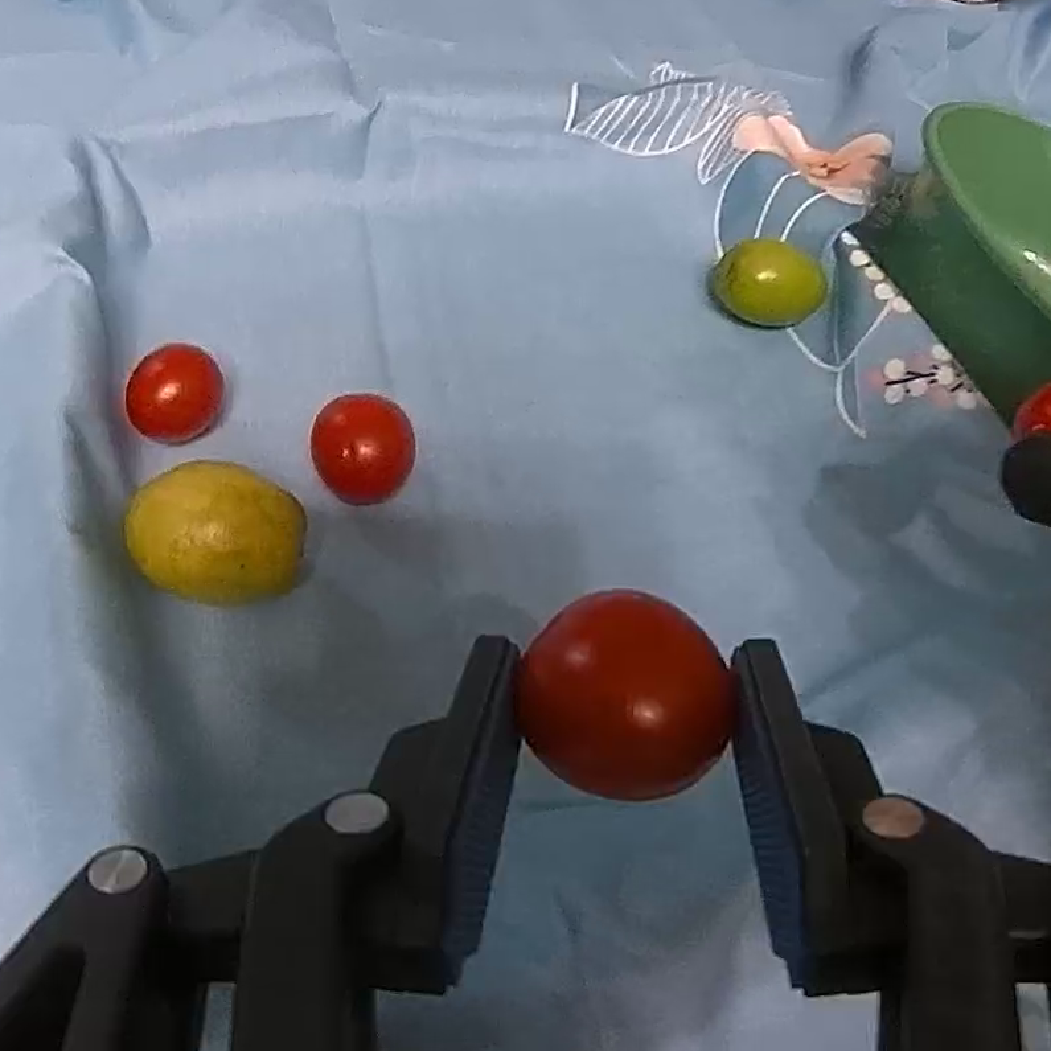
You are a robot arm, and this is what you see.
[request] how wide the green fruit seen at x=768, y=283 is (mm)? Just the number.
[reply] 41
[request] More than 60 mm wide: is that true of the red tomato seen at x=622, y=689?
[reply] No
[request] So how far away from us is the yellow-green fruit seen at x=210, y=533 in this picture (mm)? Just the number.
[reply] 162
